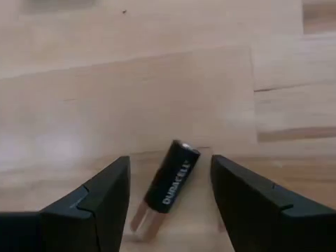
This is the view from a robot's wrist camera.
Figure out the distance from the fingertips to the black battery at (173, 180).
Distance is 0.8 cm.

